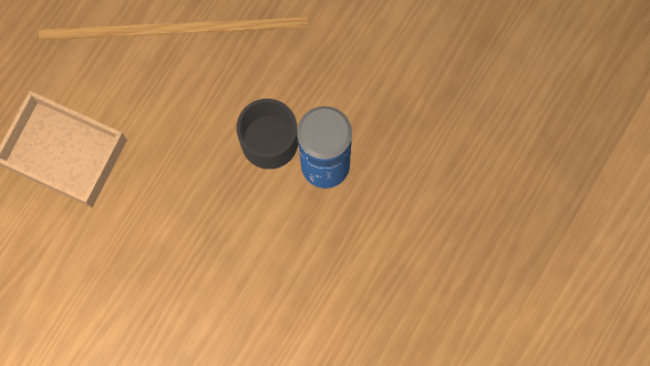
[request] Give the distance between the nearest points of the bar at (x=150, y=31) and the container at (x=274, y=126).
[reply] 0.10 m.
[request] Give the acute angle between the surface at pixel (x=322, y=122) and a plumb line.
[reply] 90°.
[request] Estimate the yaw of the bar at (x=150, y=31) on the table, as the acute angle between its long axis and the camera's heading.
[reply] 89°.
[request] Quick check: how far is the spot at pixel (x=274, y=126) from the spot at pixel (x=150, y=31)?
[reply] 0.18 m.
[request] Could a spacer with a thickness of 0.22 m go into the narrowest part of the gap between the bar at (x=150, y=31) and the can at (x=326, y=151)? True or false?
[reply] False.
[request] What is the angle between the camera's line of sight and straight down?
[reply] 13°.
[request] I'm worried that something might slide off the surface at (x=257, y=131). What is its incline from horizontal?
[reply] 0°.
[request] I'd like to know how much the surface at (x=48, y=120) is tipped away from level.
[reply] 0°.
